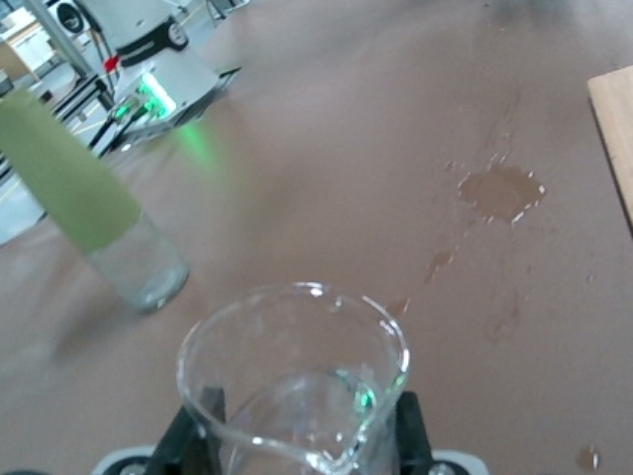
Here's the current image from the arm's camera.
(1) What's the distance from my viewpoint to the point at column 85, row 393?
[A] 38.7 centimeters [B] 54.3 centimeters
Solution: B
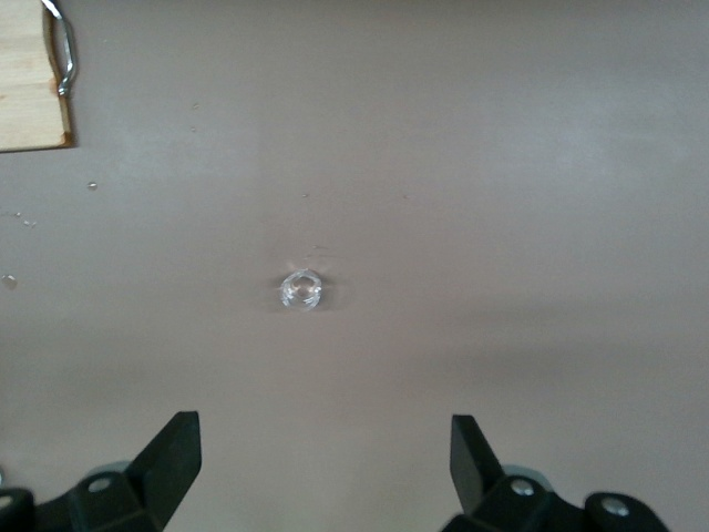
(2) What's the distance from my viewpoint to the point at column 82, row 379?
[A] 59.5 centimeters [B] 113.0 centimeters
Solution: A
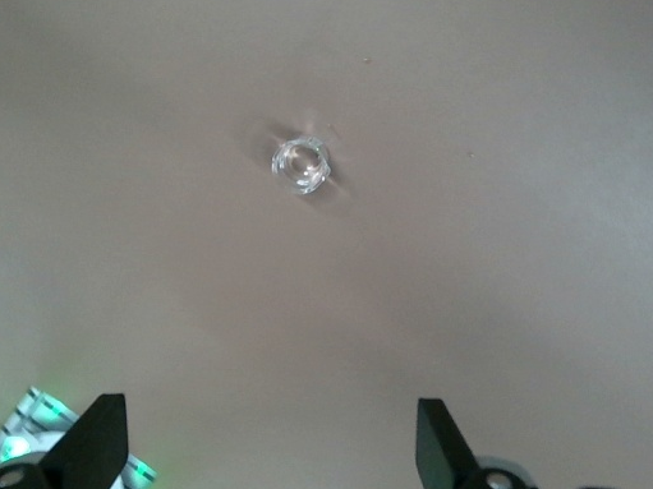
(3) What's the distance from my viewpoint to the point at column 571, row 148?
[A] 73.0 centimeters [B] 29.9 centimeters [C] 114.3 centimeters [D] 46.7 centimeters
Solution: D
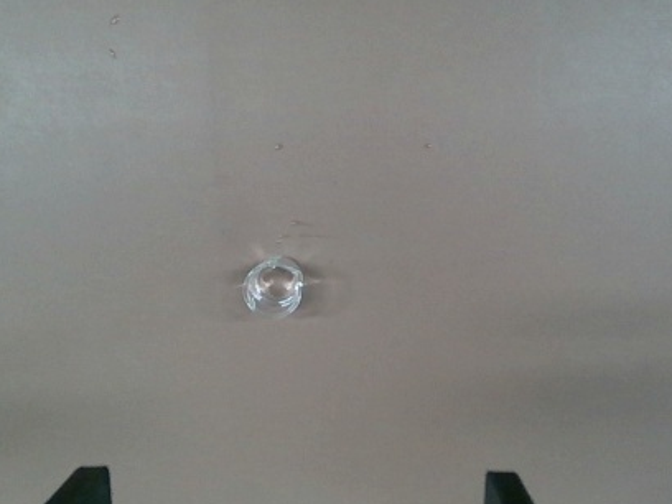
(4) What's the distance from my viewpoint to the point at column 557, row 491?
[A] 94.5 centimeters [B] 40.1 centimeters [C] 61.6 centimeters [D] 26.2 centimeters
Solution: C
